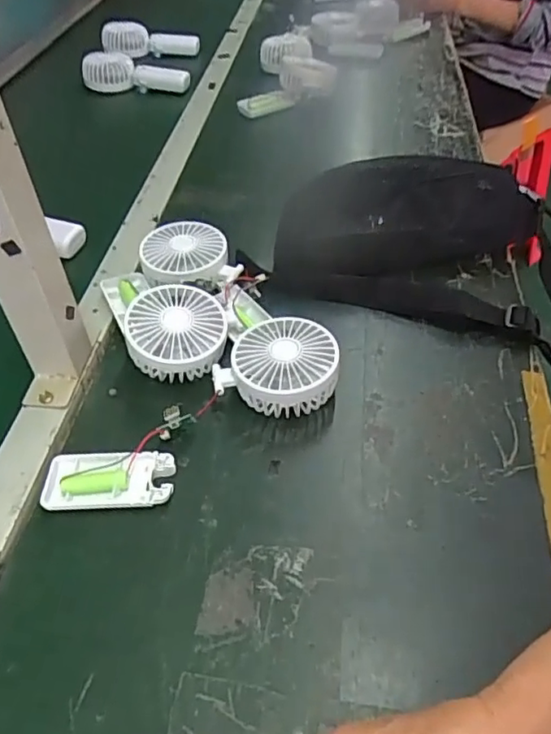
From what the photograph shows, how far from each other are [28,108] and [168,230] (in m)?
0.65

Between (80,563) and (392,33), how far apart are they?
3.495ft

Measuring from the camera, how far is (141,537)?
0.41m

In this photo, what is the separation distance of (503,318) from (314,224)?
0.663 feet

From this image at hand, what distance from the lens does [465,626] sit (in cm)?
35.5

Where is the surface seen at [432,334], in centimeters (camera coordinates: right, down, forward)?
(14.7, -3.1, 54.1)

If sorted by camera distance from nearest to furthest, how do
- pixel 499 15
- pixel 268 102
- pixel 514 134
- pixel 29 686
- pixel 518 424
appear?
1. pixel 29 686
2. pixel 518 424
3. pixel 268 102
4. pixel 499 15
5. pixel 514 134

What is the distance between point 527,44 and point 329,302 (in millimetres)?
970

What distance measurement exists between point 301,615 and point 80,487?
18.7 cm

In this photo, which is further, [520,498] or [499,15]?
[499,15]

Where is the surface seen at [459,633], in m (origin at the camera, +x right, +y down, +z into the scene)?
(0.112, 0.163, 0.352)

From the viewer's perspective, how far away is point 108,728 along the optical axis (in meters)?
0.33

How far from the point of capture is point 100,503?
421mm

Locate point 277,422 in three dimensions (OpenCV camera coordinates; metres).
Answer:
(0.002, 0.046, 0.474)

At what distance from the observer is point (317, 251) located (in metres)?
0.58

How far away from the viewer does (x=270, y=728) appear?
1.071 feet

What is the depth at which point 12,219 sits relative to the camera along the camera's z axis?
39.6 centimetres

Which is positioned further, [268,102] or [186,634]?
[268,102]

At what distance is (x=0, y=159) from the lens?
0.38 m

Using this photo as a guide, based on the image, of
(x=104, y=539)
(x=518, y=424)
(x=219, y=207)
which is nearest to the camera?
(x=104, y=539)

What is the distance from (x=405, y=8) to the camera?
1.16m

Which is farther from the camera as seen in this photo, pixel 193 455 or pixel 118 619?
pixel 193 455

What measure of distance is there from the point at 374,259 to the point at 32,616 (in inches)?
17.06
